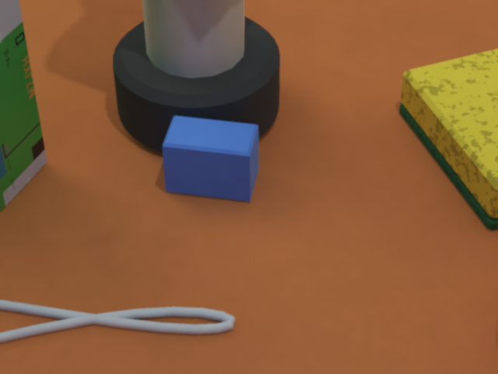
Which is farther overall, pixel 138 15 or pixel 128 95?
pixel 138 15

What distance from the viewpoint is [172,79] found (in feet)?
1.551

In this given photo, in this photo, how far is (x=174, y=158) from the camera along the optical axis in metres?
0.456

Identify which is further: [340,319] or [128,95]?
[128,95]

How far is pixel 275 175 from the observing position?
0.479 metres

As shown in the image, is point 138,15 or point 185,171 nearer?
point 185,171

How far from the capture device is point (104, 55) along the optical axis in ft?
1.790

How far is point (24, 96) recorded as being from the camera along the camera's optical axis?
45.3cm

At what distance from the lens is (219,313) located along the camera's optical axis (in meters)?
0.416

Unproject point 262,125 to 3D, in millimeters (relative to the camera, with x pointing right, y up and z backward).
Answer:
(6, 28, -489)

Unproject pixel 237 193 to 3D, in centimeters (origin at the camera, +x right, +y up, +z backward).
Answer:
(-0.5, -0.3, -46.3)

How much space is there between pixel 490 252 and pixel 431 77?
8.9 centimetres

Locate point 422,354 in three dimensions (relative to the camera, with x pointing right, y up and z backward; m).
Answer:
(0.064, -0.062, -0.405)

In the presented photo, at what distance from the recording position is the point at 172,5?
45.0 centimetres

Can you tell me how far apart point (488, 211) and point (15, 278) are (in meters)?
0.192

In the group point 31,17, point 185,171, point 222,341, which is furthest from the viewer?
point 31,17

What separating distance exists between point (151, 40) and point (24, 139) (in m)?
0.069

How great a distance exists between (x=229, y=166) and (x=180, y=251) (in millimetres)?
41

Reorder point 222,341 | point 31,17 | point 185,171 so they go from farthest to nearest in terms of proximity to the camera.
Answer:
1. point 31,17
2. point 185,171
3. point 222,341

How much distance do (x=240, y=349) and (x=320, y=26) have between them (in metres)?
0.215

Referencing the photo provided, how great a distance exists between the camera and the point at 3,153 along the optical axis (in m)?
0.451

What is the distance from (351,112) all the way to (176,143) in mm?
99

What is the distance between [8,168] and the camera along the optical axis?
0.458 metres
